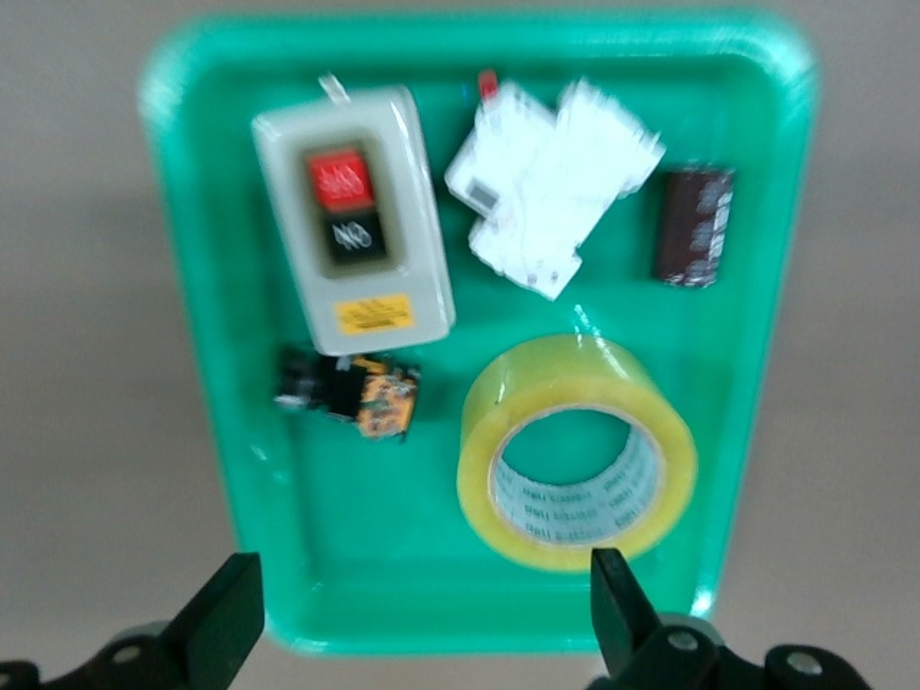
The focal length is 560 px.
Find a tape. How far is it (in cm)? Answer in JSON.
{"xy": [541, 525], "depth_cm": 28.5}
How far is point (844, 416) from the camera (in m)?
0.30
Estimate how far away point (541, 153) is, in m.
0.22
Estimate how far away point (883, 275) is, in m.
0.27
